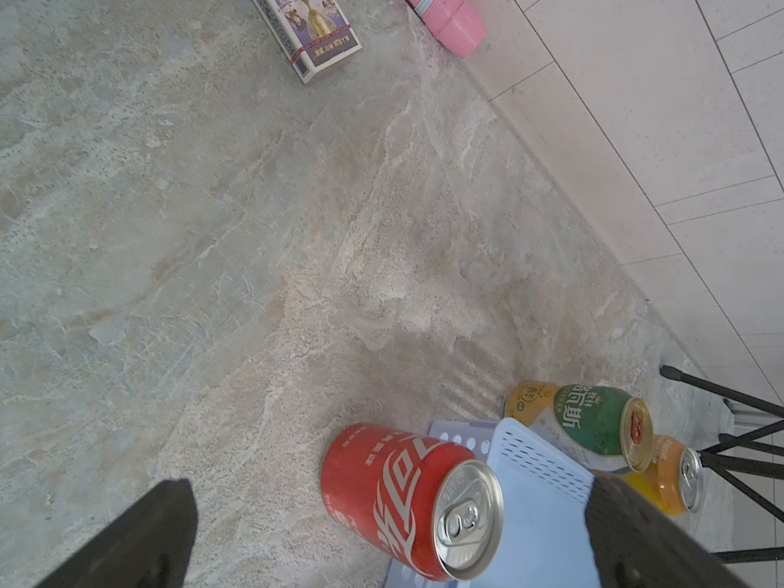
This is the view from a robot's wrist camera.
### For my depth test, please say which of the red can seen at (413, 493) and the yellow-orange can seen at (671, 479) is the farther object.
yellow-orange can

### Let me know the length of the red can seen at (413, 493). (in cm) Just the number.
11.5

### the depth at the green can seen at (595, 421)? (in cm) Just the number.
33.7

